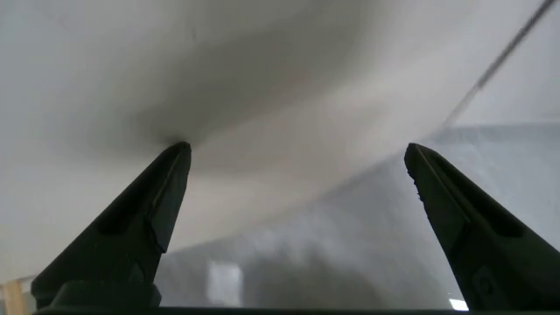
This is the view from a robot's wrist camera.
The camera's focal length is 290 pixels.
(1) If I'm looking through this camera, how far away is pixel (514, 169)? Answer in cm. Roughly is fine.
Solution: around 58 centimeters
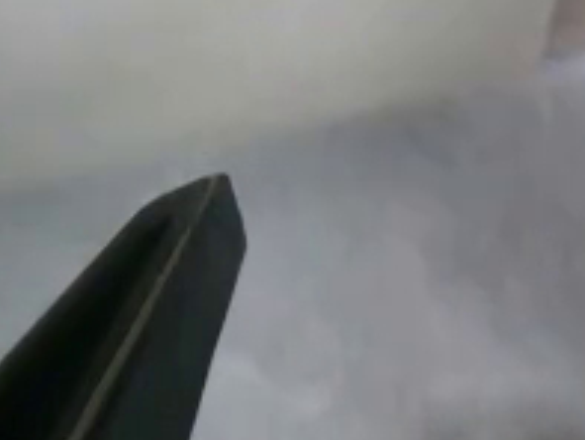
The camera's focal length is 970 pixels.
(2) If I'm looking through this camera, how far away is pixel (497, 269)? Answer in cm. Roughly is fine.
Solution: around 74 centimeters
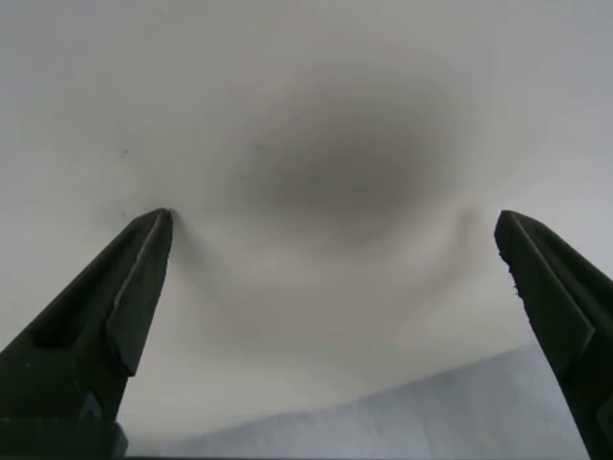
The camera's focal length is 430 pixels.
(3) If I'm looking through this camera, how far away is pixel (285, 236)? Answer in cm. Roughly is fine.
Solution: around 16 centimeters
